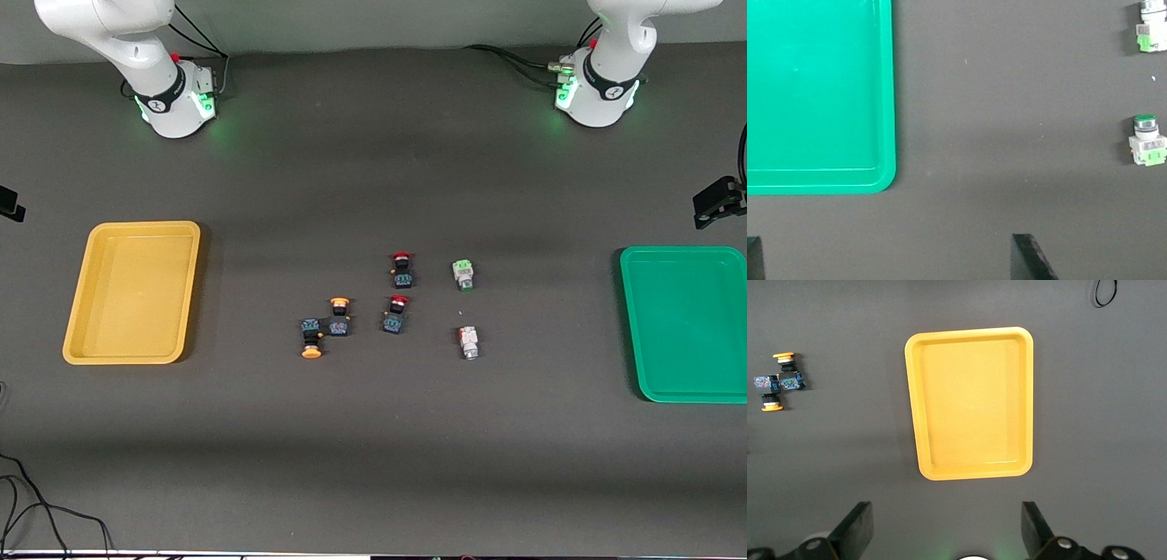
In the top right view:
> How much reach is still needed along the approach axis to get level with the green tray seen at <787, 60> in centimetres? Round it.
40 centimetres
> For alignment with the green tray seen at <787, 60>, what lateral step should the arm take in centimetres? Round it.
Left 16 centimetres
